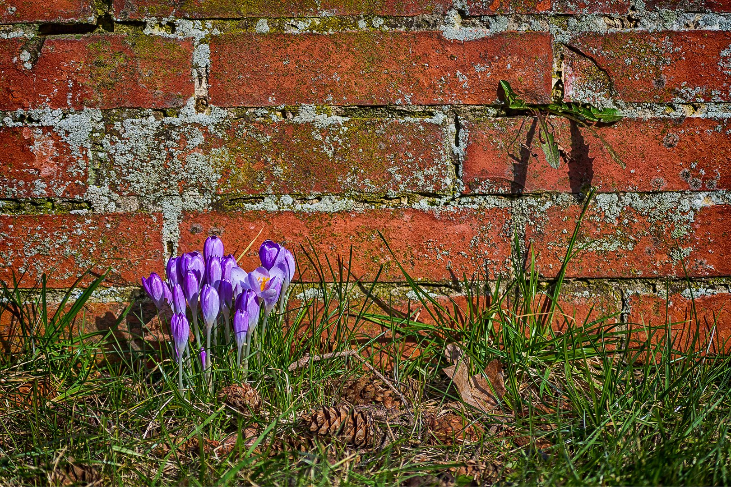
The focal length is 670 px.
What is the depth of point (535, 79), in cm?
45.7
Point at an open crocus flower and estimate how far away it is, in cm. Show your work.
Location: (265, 287)
Edge pixels: (256, 268), (273, 306)
Size in pixels = sqrt((273 - 256)**2 + (306 - 268)**2) = 42 px
Actual size ~ 2.5 cm
Depth = focal length * actual size / size in pixels = 670 * 2.5 / 42 = 39.9 cm
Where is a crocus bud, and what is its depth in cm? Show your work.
Location: (210, 305)
Edge pixels: (209, 284), (210, 327)
Size in pixels = sqrt((210 - 209)**2 + (327 - 284)**2) = 43 px
Actual size ~ 2.5 cm
Depth = focal length * actual size / size in pixels = 670 * 2.5 / 43 = 39.0 cm
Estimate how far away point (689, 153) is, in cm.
45.4
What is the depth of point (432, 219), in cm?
46.2
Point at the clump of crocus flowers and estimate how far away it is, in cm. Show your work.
Location: (219, 297)
Edge pixels: (161, 314), (294, 266)
Size in pixels = sqrt((294 - 161)**2 + (314 - 266)**2) = 141 px
Actual size ~ 8.5 cm
Depth = focal length * actual size / size in pixels = 670 * 8.5 / 141 = 40.4 cm
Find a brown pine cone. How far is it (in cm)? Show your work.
Location: (371, 391)
Edge pixels: (328, 388), (417, 394)
Size in pixels = sqrt((417 - 328)**2 + (394 - 388)**2) = 89 px
Actual size ~ 5.6 cm
Depth = focal length * actual size / size in pixels = 670 * 5.6 / 89 = 42.2 cm
